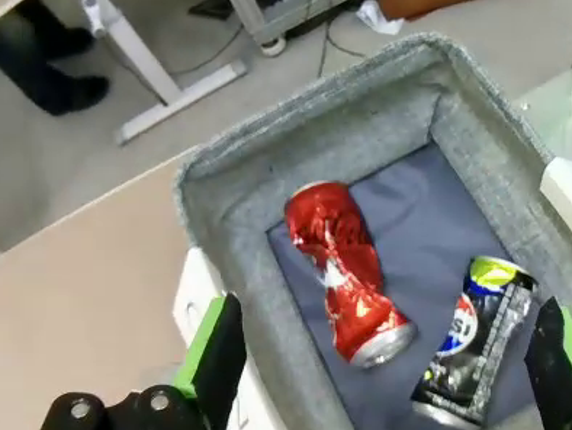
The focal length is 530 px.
[request] Let me know the depth of the surface at (227,202). Answer in centimeters. Roughly is fine.
[reply] 41 centimetres
[request] Where along the depth axis is the basket located at (320,109), counting from the camera? Answer in centimeters. Roughly is fine.
[reply] 37 centimetres
[request] What's the camera's distance to the red can located at (341,269)? Answer in centimeters. Roughly is fine.
[reply] 35 centimetres
[request] Is the surface at (309,214) nearer the camera than the surface at (35,411), or is it the reverse?
[reply] the surface at (309,214)
[request] I wonder if the surface at (442,244) is further away from the camera than the surface at (365,50).
[reply] no
